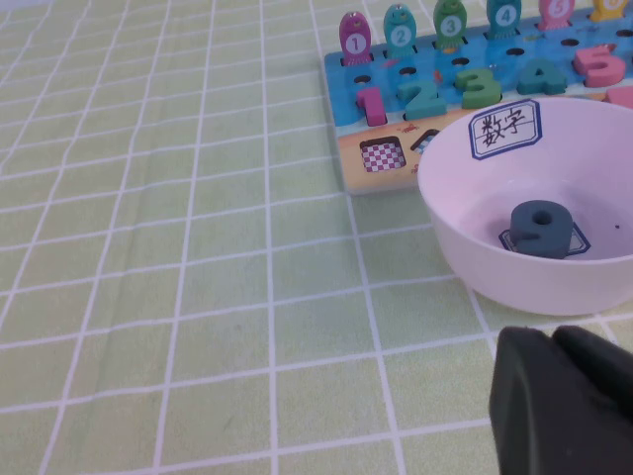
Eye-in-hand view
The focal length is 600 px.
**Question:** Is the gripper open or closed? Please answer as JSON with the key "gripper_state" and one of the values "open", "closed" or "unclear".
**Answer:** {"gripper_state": "unclear"}

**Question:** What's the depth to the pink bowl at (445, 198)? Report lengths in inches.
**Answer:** 11.9 inches.

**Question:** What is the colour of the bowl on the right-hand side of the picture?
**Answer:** Pale pink

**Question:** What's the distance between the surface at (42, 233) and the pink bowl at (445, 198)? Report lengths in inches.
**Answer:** 9.6 inches.

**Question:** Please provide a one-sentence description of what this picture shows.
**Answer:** A round bowl with a small dark object inside it stands on a tiled surface beside a colourful number puzzle board, with a dark part of what appears to be the gripper at the lower right.

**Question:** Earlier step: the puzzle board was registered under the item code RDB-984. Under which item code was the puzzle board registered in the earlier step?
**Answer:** RDB-984

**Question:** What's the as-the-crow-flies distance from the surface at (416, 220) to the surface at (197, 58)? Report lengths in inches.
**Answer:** 11.5 inches.

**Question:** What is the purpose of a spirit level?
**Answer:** A spirit level is used to check whether a surface is perfectly horizontal or vertical.

